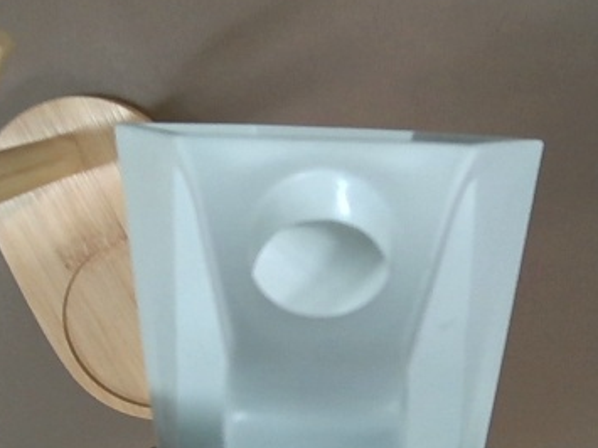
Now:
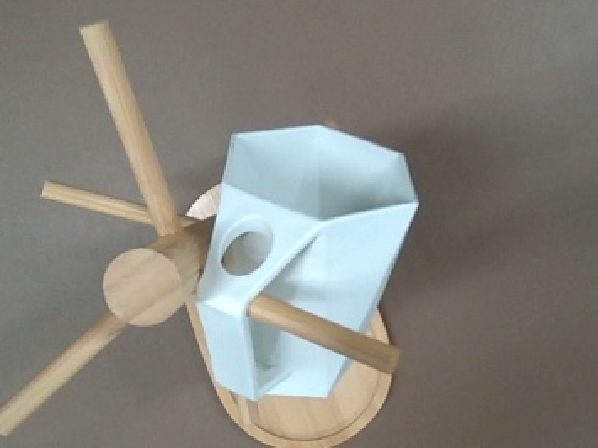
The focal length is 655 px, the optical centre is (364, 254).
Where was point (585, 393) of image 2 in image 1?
hidden
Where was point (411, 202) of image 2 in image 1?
moved
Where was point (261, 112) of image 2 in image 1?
[60, 17]
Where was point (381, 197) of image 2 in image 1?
moved
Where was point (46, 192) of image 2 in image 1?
out of view
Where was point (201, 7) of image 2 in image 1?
out of view
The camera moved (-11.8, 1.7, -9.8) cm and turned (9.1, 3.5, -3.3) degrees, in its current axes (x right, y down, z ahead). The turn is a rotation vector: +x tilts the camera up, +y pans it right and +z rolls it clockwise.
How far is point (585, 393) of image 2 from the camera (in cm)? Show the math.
In image 1: hidden, so can't triangulate
Depth ≈ 52.4 cm
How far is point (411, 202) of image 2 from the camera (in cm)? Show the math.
In image 1: it moved, so can't triangulate
Depth ≈ 25.9 cm
